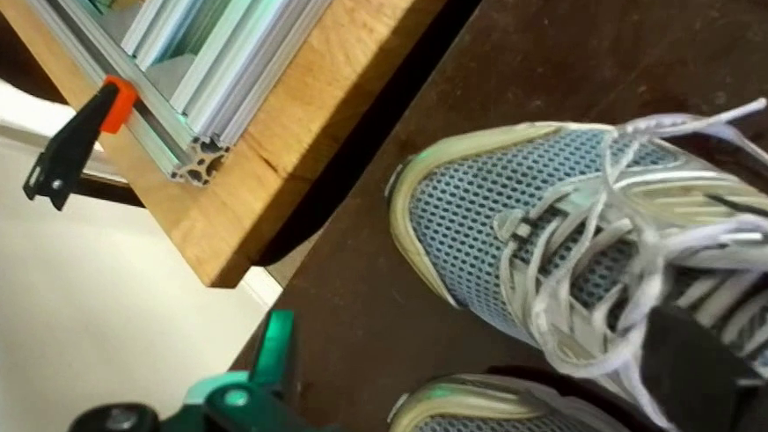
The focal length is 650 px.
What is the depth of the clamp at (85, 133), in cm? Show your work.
True size ~ 10.4 cm
Endpoints: (39, 196), (125, 80)
Size in the image = sqrt((125 - 39)**2 + (196 - 80)**2) = 144 px
Distance from the camera = focal length * true size / size in the image = 650 * 10.4 / 144 = 46.9 cm
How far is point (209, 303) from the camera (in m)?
1.20
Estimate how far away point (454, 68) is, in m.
0.35
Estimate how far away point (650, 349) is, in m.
0.16
